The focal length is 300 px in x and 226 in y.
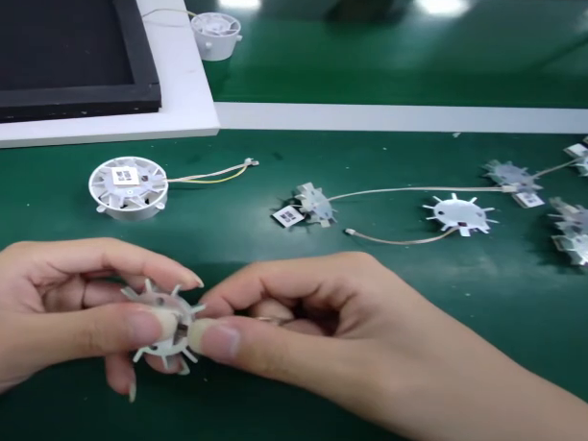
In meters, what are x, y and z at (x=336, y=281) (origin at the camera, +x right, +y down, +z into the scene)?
(0.013, 0.028, 0.130)

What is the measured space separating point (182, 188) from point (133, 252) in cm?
11.1

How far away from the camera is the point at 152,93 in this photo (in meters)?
0.183

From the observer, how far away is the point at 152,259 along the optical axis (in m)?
0.114

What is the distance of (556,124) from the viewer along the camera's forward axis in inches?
15.35

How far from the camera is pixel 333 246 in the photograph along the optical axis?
0.818 feet

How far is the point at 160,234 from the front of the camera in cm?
19.6

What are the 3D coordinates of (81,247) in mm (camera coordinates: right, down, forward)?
(-84, 17, 105)

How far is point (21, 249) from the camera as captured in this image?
96 mm

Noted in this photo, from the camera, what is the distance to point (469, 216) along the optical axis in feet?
0.934

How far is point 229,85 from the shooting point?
4.792 ft

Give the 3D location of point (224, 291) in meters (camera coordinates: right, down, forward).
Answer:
(-0.028, 0.038, 0.127)

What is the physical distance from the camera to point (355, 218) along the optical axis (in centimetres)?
26.5

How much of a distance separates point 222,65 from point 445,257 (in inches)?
69.58
